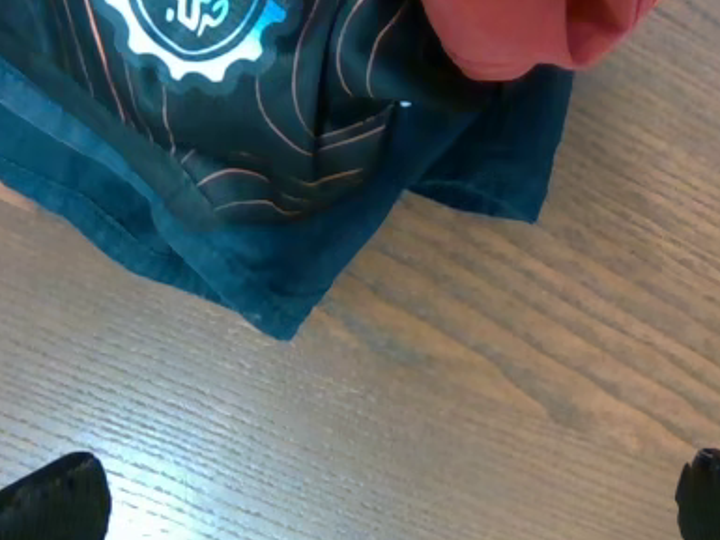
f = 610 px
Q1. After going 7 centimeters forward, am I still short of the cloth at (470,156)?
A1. Yes

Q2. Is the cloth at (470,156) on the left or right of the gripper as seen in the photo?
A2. Right

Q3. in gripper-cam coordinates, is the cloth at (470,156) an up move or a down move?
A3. Up

